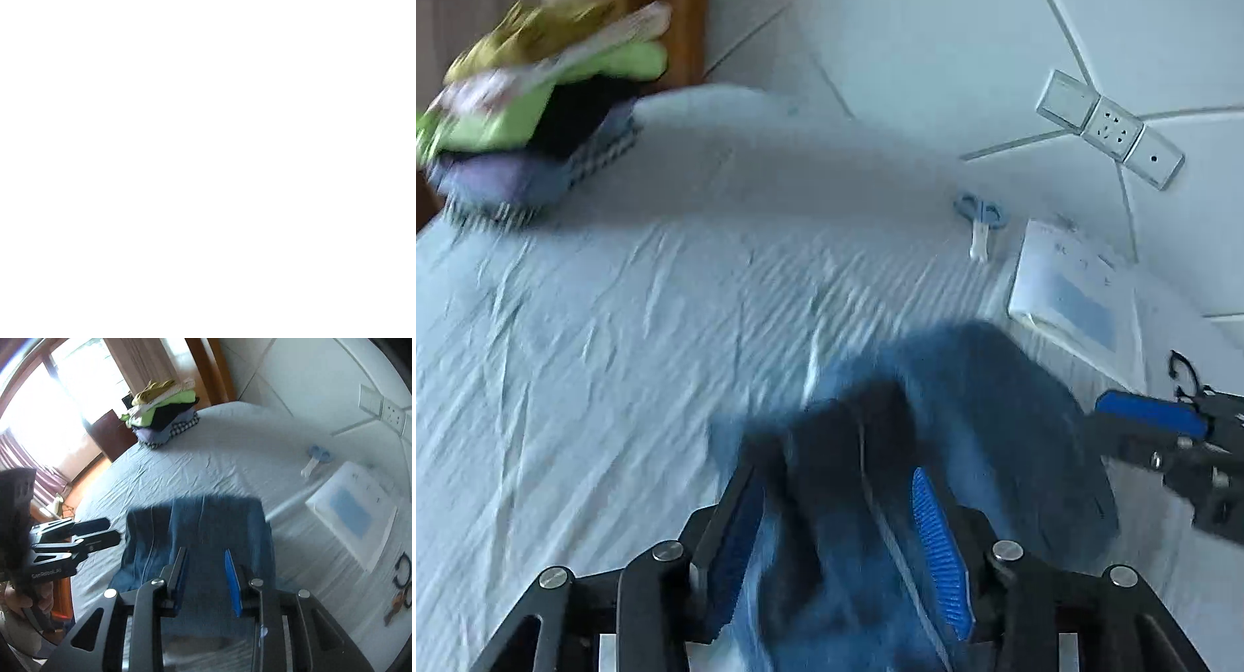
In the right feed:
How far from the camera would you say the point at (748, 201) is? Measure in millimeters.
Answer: Roughly 391 mm.
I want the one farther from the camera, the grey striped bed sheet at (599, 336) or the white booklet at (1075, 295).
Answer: That's the white booklet.
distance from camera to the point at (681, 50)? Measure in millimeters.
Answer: Approximately 587 mm.
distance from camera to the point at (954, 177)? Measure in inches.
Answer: Close to 19.2 in.
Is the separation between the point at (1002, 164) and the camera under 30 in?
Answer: Yes.
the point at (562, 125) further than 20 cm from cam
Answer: Yes.
